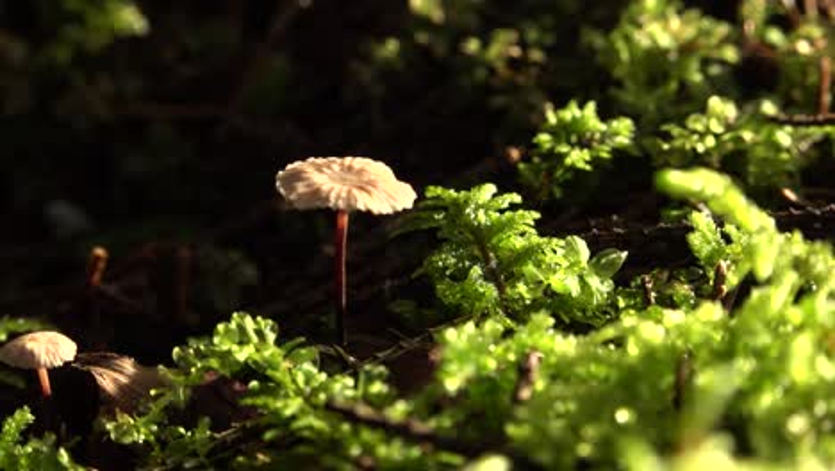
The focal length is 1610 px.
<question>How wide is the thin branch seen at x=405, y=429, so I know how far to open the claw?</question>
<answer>Approximately 0.2 cm.</answer>
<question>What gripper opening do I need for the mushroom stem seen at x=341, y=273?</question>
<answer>Close to 0.1 cm.</answer>
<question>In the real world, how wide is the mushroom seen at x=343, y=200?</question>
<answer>Around 1.5 cm, I'd say.</answer>
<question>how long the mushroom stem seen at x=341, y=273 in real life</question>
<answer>around 1.7 cm</answer>
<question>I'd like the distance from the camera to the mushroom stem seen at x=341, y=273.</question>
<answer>The camera is 20.5 cm from the mushroom stem seen at x=341, y=273.</answer>
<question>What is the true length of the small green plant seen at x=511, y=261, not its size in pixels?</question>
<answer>around 2.7 cm</answer>
